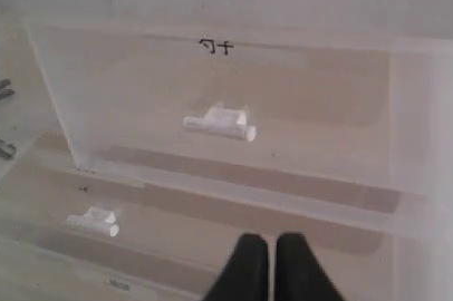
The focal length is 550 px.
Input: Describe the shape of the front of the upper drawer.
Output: A wide rectangle
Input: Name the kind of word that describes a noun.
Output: A word that describes a noun is called an adjective.
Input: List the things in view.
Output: The photo shows pale translucent drawers with handles, small dark markings and the tips of a black gripper.
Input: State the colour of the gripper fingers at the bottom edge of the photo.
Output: The gripper fingers are black.
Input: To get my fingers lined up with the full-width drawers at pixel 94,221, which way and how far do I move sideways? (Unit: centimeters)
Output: 14.5 left
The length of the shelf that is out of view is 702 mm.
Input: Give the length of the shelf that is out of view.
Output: The shelf is 702 mm long.
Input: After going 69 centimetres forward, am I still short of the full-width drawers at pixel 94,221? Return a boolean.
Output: False
